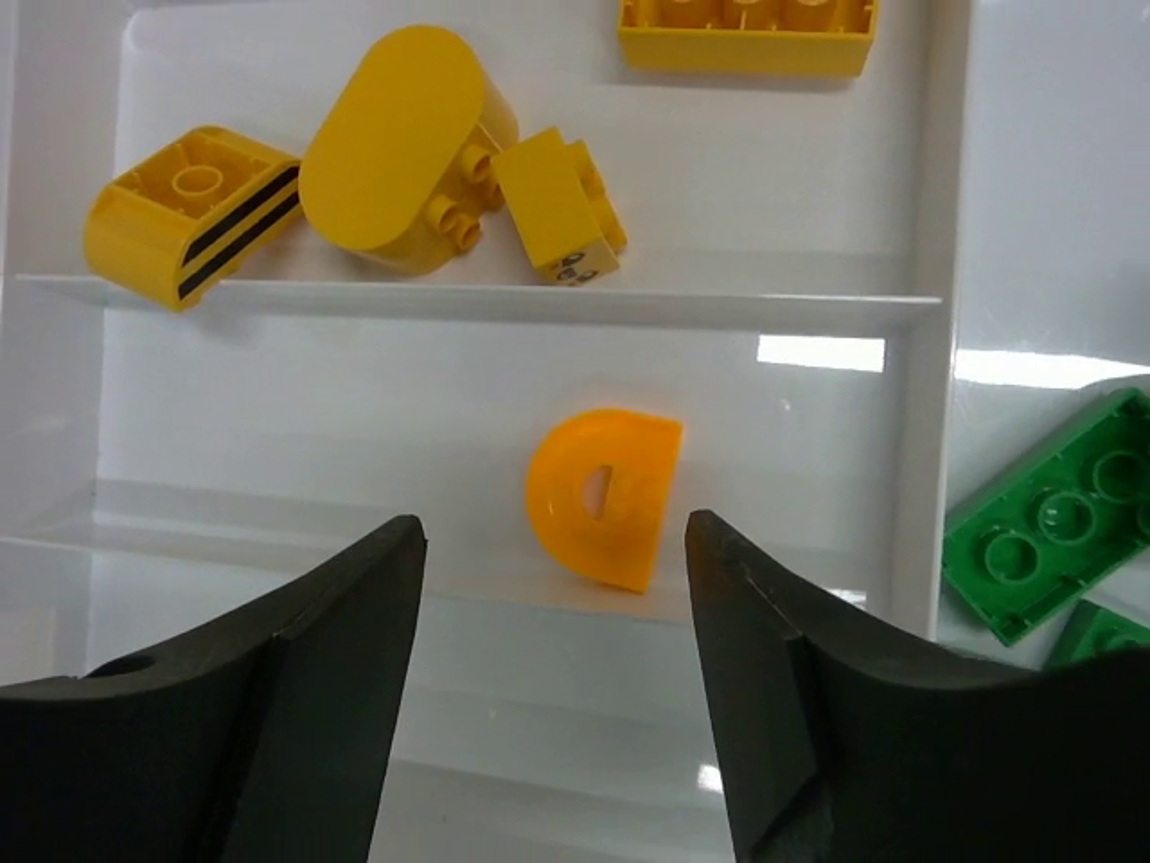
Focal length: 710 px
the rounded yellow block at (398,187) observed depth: 184 mm
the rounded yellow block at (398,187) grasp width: 50 mm
